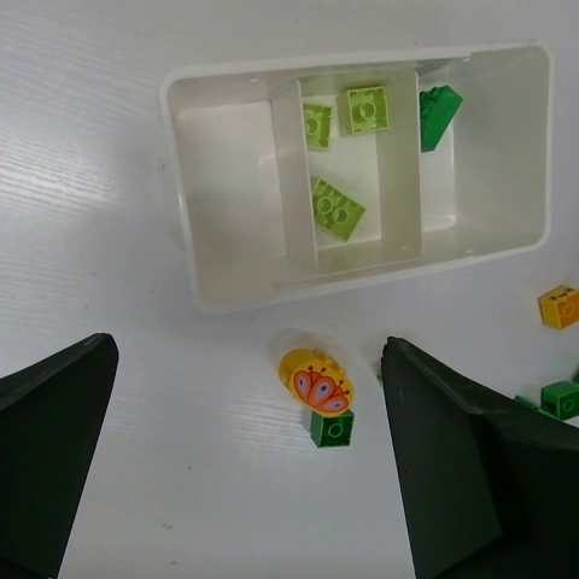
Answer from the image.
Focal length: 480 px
If I crop a thin strip at a time from the right side, which of the dark green brick @ [436, 113] or the small green brick @ [332, 428] stays in the picture longer? -> The small green brick
If the gripper moved a little to the right in this view, would it get closer to the dark green brick @ [436, 113]? -> Yes
